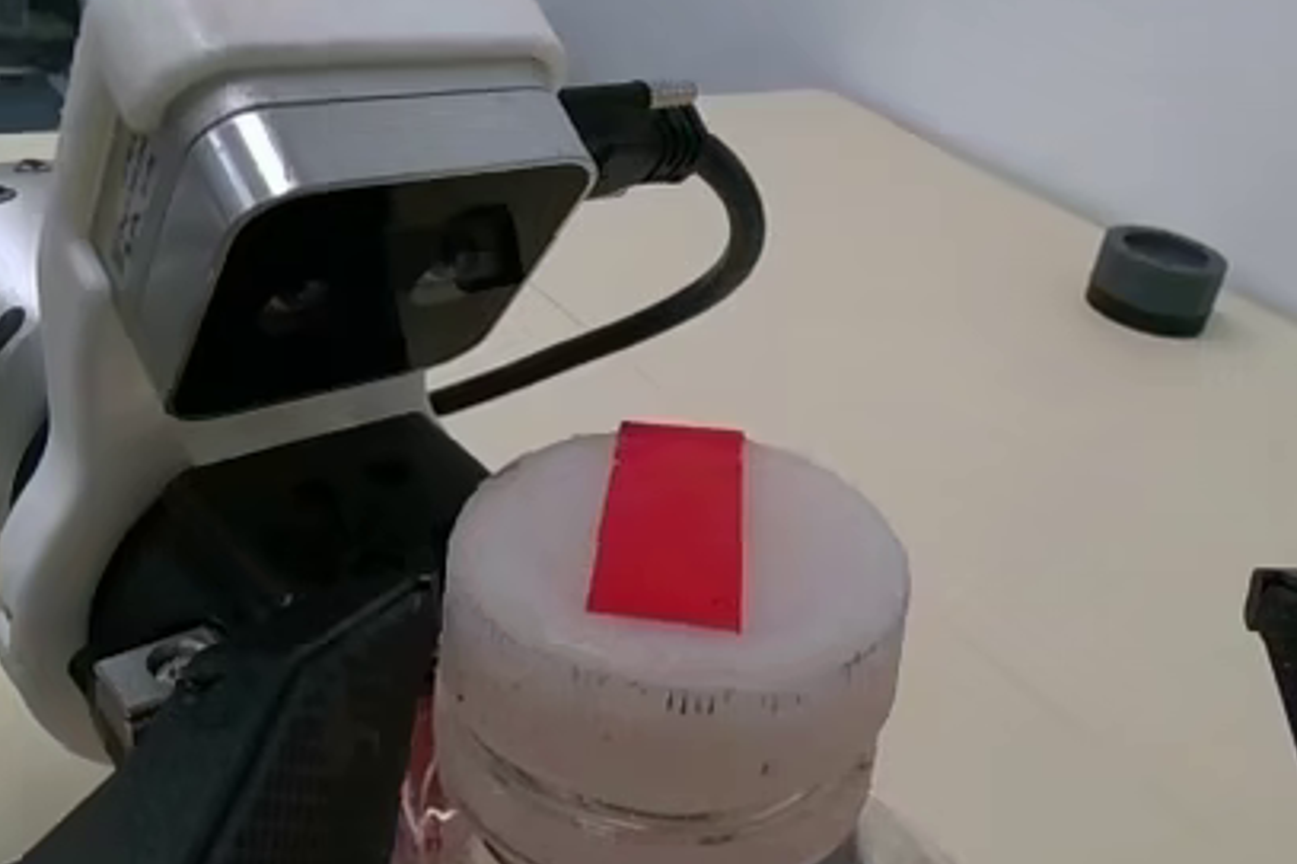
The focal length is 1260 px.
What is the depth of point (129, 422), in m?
0.154
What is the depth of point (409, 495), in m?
0.169
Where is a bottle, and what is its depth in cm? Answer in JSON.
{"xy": [648, 840], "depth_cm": 10.4}
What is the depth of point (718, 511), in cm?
11.4
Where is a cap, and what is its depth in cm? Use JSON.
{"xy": [632, 754], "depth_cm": 9.9}
